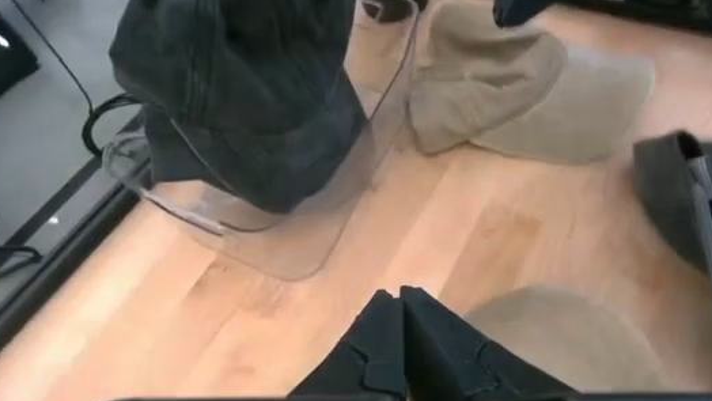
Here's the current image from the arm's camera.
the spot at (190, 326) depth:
35 cm
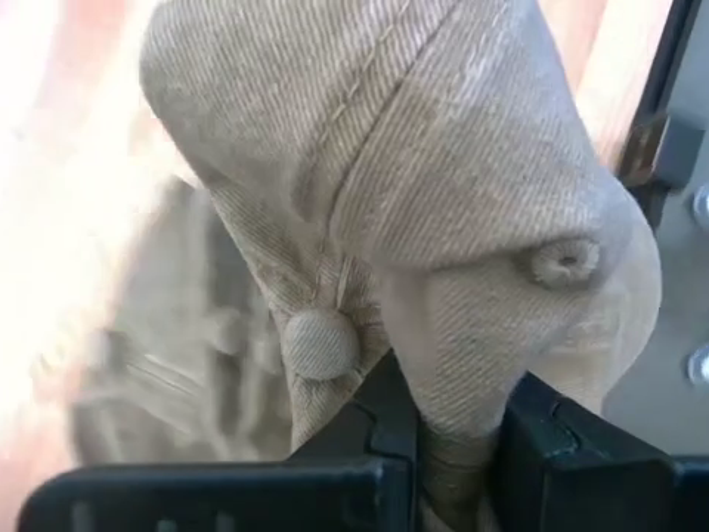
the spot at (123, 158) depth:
35 cm
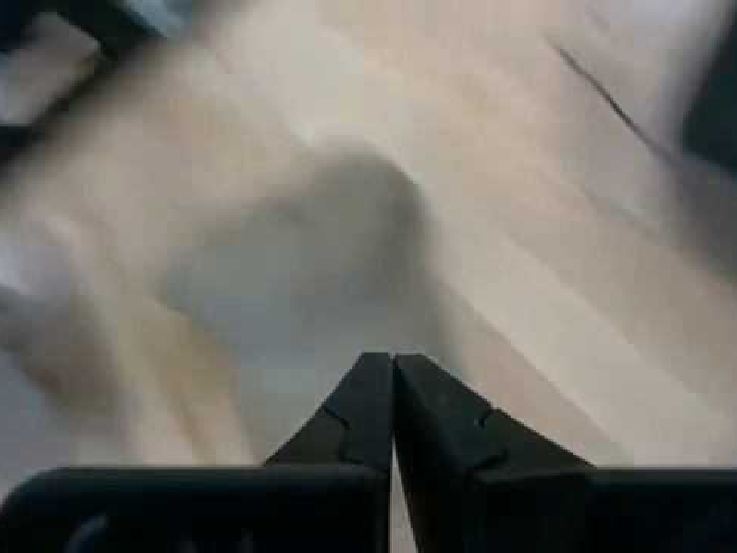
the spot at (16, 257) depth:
45 cm
